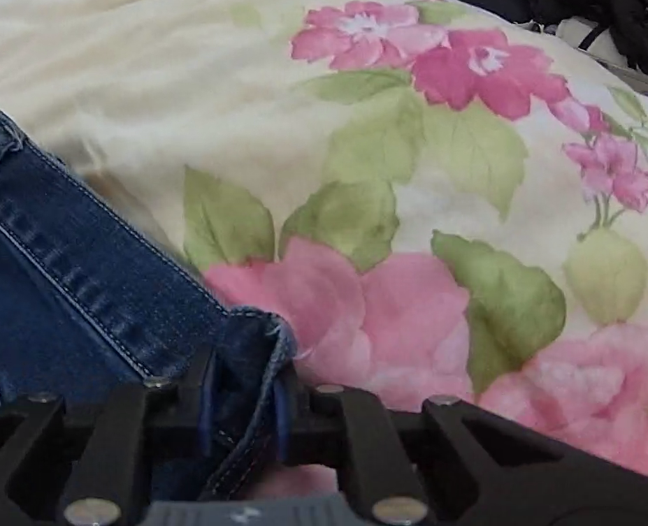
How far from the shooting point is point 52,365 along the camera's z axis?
15.6 cm

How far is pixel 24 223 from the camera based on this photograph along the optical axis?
190 mm

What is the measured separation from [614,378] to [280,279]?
0.12m

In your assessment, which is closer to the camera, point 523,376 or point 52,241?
point 523,376

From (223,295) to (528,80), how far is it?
15.1 cm

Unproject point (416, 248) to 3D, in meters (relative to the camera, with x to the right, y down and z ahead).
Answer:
(0.030, -0.005, 0.168)

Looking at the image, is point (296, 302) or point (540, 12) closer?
point (296, 302)

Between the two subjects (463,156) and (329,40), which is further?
(329,40)

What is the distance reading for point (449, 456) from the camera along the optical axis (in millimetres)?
75

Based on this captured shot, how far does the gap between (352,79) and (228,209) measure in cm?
7.8

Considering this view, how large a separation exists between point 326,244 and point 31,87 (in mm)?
265

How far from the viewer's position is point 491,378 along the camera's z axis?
151 mm

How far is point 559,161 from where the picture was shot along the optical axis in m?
0.17

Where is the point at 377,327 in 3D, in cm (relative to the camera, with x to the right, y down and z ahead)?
(1.7, 2.0, 15.8)

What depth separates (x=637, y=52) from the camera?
1001 millimetres

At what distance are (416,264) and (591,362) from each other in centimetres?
6.7

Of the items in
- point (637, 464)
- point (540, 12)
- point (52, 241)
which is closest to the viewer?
point (637, 464)

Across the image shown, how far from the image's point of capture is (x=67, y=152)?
241 millimetres

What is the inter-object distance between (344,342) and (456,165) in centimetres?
7.5

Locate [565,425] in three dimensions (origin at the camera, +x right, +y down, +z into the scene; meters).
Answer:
(0.078, 0.052, 0.147)

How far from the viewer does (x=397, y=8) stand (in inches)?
10.15

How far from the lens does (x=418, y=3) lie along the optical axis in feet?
0.87

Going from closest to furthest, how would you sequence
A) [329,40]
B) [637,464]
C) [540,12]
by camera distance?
[637,464]
[329,40]
[540,12]
